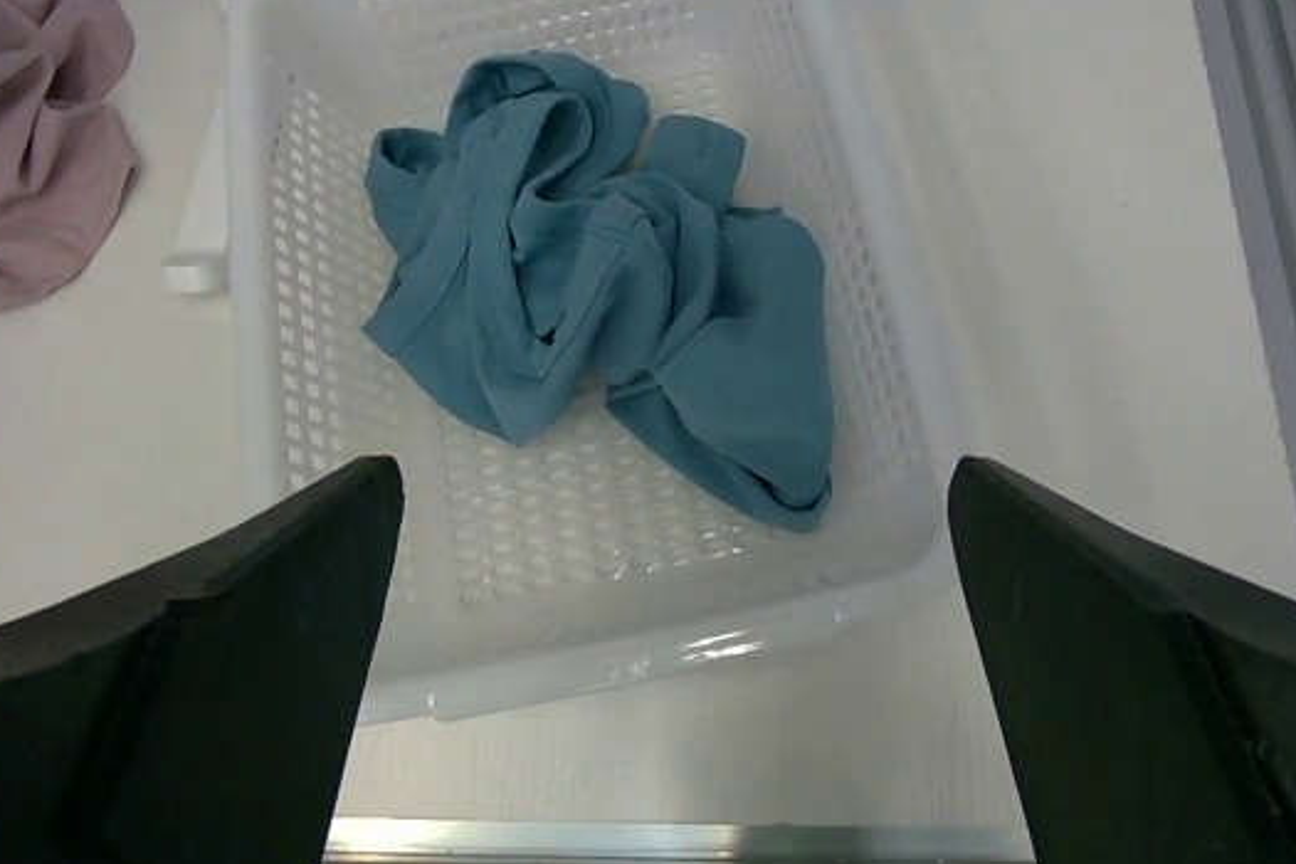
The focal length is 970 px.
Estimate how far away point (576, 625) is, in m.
0.422
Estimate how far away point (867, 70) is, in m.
0.519
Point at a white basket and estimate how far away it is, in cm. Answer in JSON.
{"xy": [566, 566], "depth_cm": 44.3}
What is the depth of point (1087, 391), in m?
0.453
